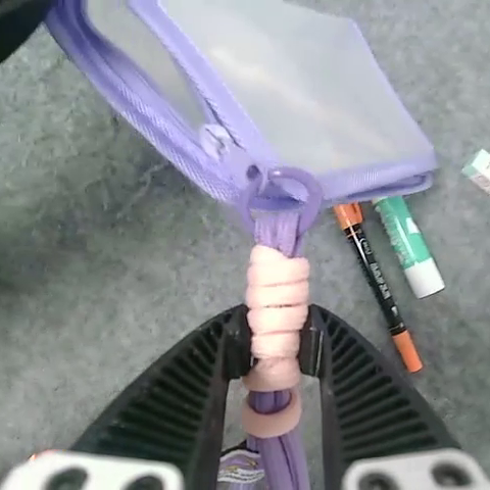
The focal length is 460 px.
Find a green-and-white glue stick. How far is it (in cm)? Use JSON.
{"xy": [420, 270], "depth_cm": 29.3}
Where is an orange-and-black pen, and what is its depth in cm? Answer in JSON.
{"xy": [350, 214], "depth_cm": 29.7}
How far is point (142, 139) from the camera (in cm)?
29.3
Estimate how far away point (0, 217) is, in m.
0.270
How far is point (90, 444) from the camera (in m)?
0.076
